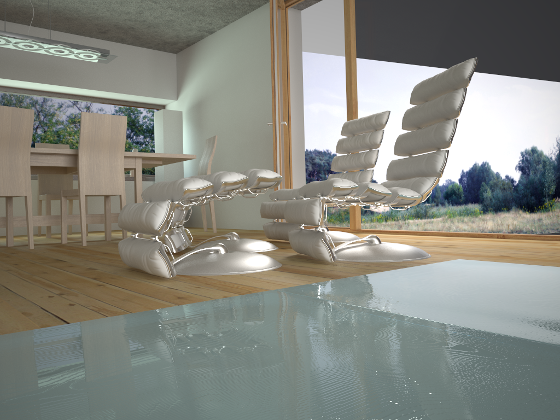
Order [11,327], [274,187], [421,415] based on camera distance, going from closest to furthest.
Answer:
1. [421,415]
2. [11,327]
3. [274,187]

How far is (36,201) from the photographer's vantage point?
18.6ft

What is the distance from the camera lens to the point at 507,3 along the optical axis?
3352 millimetres

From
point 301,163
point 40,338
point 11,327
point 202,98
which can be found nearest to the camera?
point 40,338

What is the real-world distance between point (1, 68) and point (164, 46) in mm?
1997

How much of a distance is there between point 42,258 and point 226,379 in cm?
237

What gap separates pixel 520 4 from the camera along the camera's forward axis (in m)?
3.29

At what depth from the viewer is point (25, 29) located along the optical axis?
18.6ft

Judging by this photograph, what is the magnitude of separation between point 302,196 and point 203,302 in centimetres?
124

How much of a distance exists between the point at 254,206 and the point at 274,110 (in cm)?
146

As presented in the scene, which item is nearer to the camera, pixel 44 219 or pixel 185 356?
pixel 185 356

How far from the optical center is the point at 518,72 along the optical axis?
10.8 feet

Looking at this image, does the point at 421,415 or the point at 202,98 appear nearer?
the point at 421,415

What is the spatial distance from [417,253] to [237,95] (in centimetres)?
383

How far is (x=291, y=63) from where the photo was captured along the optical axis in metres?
5.34

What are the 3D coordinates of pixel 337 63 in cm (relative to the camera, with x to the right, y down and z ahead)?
(238, -551, 2019)

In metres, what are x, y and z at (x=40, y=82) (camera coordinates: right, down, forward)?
(-2.84, -1.33, 5.75)

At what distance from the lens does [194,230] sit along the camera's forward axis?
565 centimetres

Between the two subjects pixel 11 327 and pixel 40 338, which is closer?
pixel 40 338

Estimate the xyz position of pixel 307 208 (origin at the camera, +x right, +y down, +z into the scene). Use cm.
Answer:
(13, 6, 220)

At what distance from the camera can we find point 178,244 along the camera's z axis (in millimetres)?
2821

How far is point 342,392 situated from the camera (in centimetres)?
71

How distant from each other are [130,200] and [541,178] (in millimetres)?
4894
